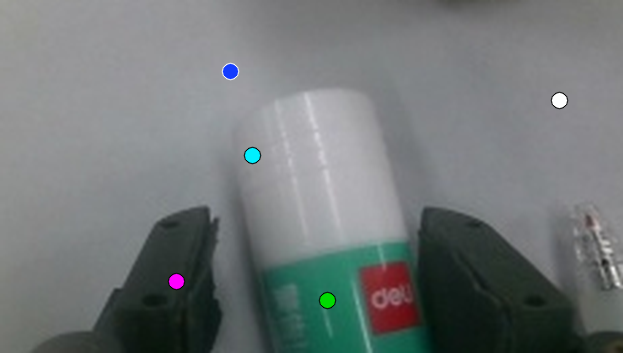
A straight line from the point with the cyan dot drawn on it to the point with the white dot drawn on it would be 0.07 meters long.
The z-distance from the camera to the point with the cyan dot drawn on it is 0.10 meters.
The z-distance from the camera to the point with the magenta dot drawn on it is 0.07 meters.
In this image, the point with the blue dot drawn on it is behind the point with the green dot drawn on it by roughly 0.03 meters.
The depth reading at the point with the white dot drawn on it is 0.12 meters.
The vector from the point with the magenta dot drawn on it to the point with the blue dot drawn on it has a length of 0.06 meters.
